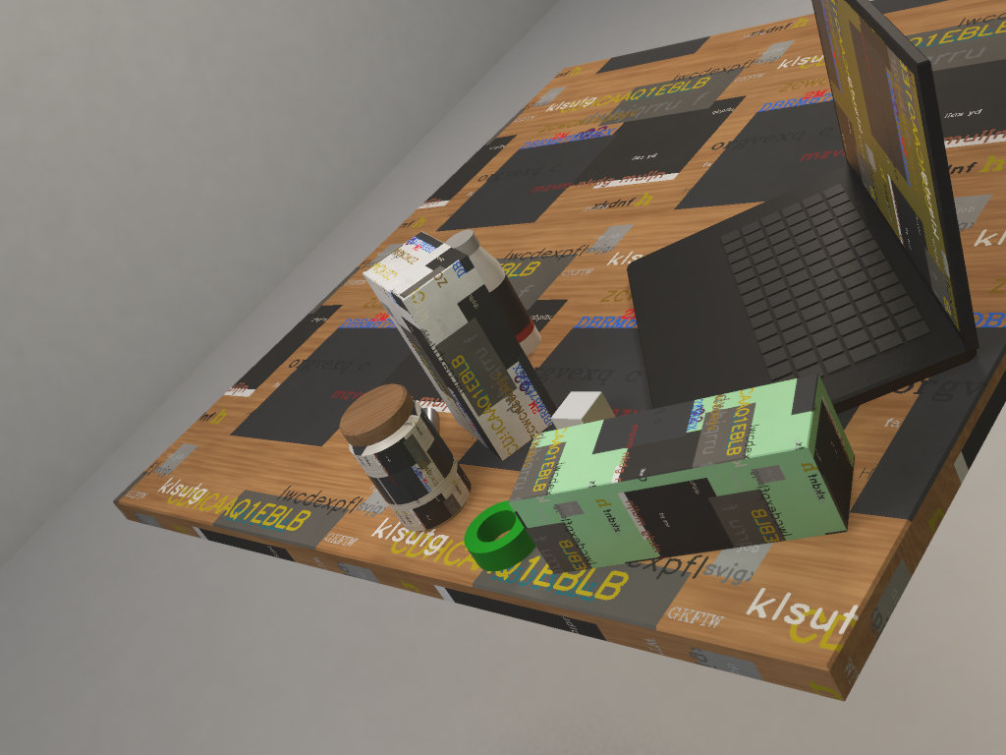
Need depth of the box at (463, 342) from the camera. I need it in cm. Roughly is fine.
92 centimetres
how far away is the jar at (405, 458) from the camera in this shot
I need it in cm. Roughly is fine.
90 centimetres
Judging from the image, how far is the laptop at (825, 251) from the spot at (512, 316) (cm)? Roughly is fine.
28 centimetres
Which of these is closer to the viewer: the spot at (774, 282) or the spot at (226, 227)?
The spot at (774, 282)
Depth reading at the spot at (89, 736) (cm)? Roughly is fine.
234 centimetres
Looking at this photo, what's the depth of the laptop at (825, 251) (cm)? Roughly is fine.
97 centimetres
